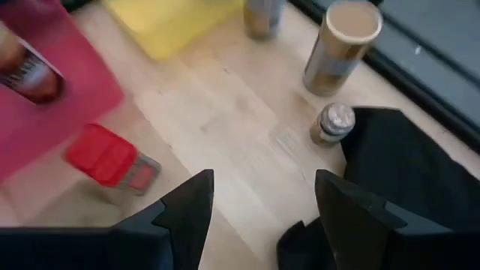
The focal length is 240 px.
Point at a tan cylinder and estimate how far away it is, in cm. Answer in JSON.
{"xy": [352, 22], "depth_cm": 25.3}
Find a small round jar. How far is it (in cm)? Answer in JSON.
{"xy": [334, 124], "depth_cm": 27.2}
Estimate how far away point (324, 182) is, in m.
0.092
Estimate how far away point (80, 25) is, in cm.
39.9
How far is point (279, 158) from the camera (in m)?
0.317
